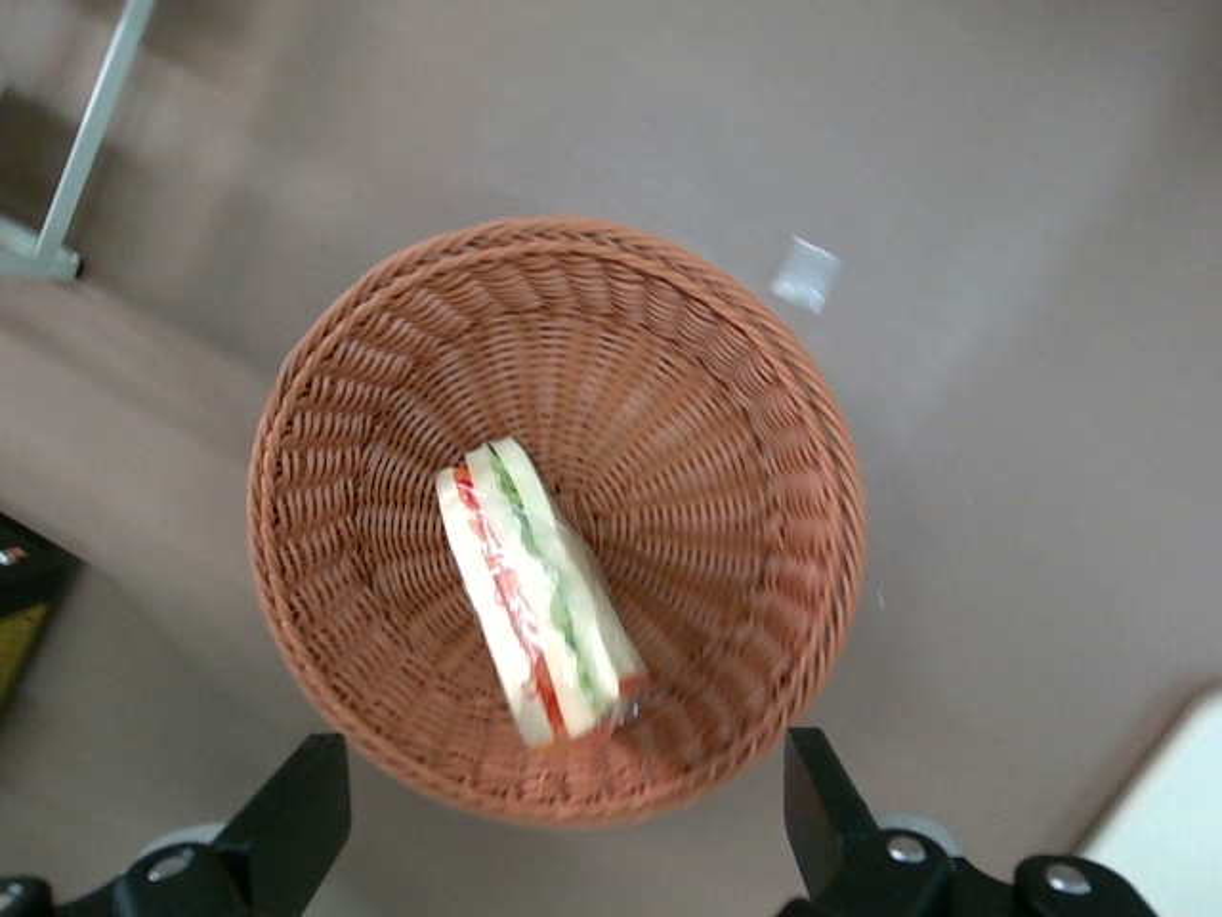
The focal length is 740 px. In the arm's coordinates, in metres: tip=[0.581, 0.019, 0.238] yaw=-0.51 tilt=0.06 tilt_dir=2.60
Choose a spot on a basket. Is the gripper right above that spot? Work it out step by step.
Basket: at (676, 419)
Spot straight below the gripper: (618, 498)
Error right in the picture ≈ 0.031 m
Error up in the picture ≈ 0.040 m
Picture right, in the arm's axes = (cos(yaw), sin(yaw)) = (cos(-0.51), sin(-0.51)) = (0.873, -0.488)
Picture up, in the arm's axes = (-sin(yaw), cos(yaw)) = (0.488, 0.873)
Move = error right × picture right + error up × picture up = 0.031 × (0.873, -0.488) + 0.040 × (0.488, 0.873) = (0.047, 0.020) m
Goal = tip + move = (0.581, 0.019) + (0.047, 0.020) = (0.628, 0.039) m
Length of the move = √(0.047² + 0.020²) = 0.051 m
Lined up (within 0.02 m)? 0.051 ≥ 0.02, so no
